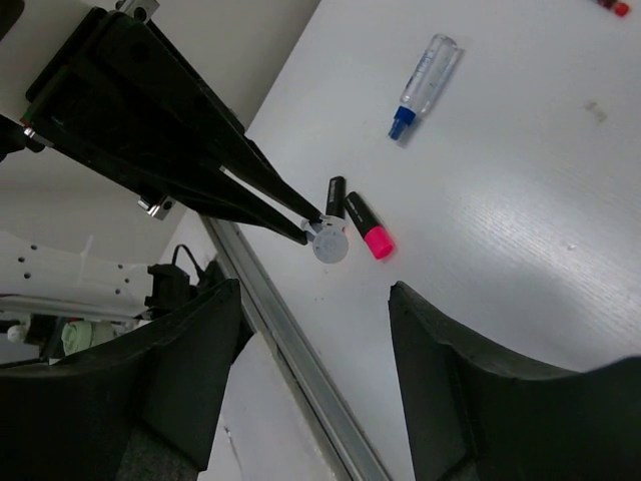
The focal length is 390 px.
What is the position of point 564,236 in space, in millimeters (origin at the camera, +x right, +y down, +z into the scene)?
(201, -1, 333)

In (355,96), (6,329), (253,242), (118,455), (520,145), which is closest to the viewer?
(118,455)

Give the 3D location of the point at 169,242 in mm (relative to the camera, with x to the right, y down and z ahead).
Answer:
(-362, 10, 889)

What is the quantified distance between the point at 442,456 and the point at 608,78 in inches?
15.31

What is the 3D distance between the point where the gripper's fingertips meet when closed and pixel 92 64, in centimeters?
12.8

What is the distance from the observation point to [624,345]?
287 millimetres

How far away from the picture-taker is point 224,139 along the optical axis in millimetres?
185

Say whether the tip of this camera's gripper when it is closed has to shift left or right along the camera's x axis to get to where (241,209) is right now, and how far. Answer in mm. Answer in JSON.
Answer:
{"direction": "left", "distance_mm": 38}

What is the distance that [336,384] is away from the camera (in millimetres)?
469

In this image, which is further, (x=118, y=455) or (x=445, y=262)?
(x=445, y=262)

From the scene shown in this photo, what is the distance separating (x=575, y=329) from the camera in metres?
0.311

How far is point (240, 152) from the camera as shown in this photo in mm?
189

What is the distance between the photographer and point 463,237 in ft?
1.311

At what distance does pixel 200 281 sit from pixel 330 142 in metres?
0.360

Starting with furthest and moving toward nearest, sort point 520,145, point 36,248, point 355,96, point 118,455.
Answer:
point 355,96 → point 36,248 → point 520,145 → point 118,455

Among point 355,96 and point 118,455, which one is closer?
point 118,455

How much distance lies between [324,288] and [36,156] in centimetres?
54.7

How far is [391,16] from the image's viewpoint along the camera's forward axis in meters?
0.563

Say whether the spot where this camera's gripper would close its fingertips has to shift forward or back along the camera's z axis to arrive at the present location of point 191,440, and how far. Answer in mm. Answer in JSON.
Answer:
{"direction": "back", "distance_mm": 53}

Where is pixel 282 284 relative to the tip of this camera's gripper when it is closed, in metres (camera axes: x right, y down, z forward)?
(-0.063, 0.050, 0.436)

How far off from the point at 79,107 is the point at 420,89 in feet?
1.282

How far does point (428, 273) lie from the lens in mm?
417

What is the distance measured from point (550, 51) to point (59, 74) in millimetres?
414

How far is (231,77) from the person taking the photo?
2.488 ft

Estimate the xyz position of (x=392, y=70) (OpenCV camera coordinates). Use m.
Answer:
(0.085, -0.227, 0.533)

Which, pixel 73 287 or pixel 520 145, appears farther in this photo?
pixel 73 287

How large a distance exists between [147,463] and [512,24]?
49.8 centimetres
